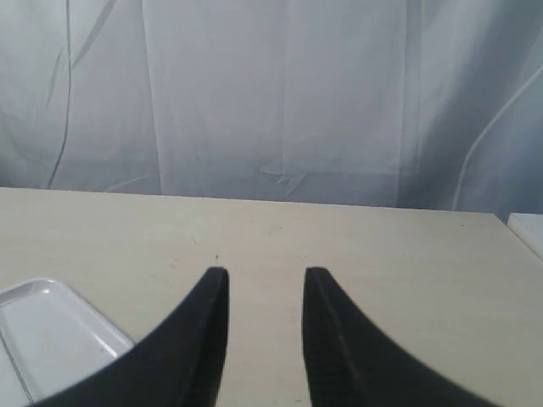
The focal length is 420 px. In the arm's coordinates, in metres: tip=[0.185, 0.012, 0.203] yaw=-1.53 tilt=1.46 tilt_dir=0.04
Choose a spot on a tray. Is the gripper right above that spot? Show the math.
Tray: pixel (51, 335)
Spot straight below the gripper: below the picture
Gap right in the picture: about -0.208 m
Gap up in the picture: about 0.210 m
Picture right, in the arm's axes = (cos(yaw), sin(yaw)) = (cos(-1.53), sin(-1.53)) = (0.041, -0.999)
Picture up, in the arm's axes = (-sin(yaw), cos(yaw)) = (0.999, 0.041)
Move = gap right * picture right + gap up * picture up = -0.208 * (0.041, -0.999) + 0.210 * (0.999, 0.041) = (0.201, 0.216) m
Target = tip + move = (0.185, 0.012) + (0.201, 0.216) = (0.386, 0.228) m
Length of the move = sqrt(0.201^2 + 0.216^2) = 0.295 m
Lined up (within 0.02 m)? 0.295 >= 0.02, so no
